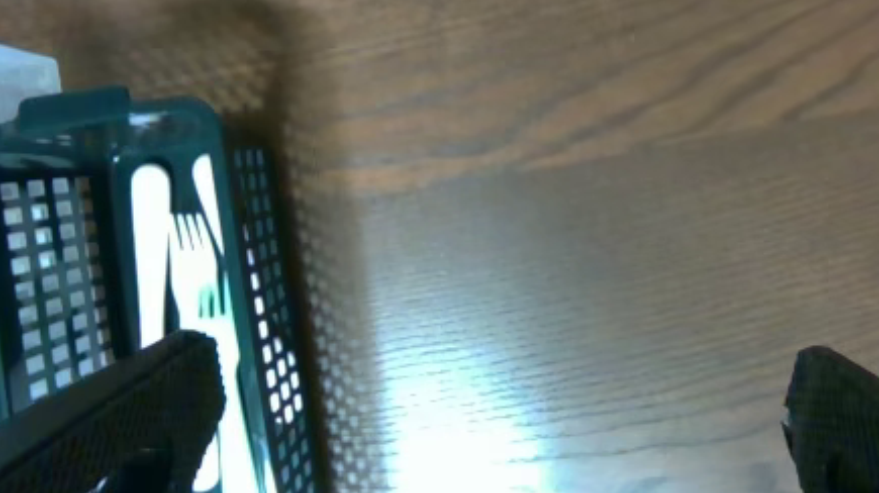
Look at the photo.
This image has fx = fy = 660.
(1) How far apart sideways are the gripper tips and the white fork seen at (x=197, y=261), and in what direction?
Solution: The horizontal offset in the image from the tool tip to the white fork seen at (x=197, y=261) is 6.9 in to the left.
(2) In the direction the fingers point, how far is the white fork seen at (x=197, y=261) ahead of the jaws?
Solution: The along-axis distance from the fingertips to the white fork seen at (x=197, y=261) works out to 9.4 in.
(3) Determine the axial distance between the fingertips and the black container seen at (x=49, y=164).
Solution: The gripper's remaining advance to be level with the black container seen at (x=49, y=164) is 9.2 in.
(4) The black container seen at (x=49, y=164), left or right of the fingertips, and how much?
Solution: The arm's lateral step to align the jaws with the black container seen at (x=49, y=164) is 9.3 in to the left.
